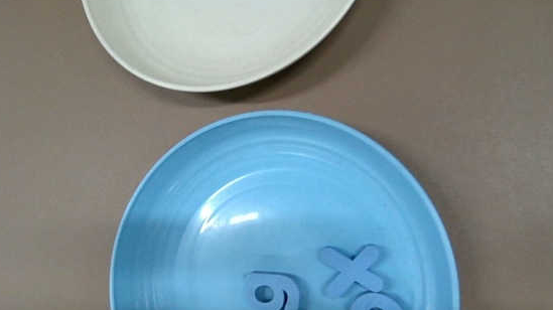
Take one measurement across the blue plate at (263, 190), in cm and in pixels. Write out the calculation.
Actual span ≈ 19.7 cm
Edge pixels: (112, 269), (454, 269)
Apparent span = 454 − 112 = 342 px
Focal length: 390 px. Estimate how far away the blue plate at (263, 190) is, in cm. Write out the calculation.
Depth = focal length × actual span ÷ apparent span = 390 × 19.7 ÷ 342 = 22.5 cm
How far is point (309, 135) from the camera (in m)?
0.220
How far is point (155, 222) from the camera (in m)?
0.245
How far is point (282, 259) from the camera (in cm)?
23.4
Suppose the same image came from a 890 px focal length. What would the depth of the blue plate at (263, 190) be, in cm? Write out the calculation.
Depth = focal length × actual span ÷ apparent span = 890 × 19.7 ÷ 342 = 51.3 cm
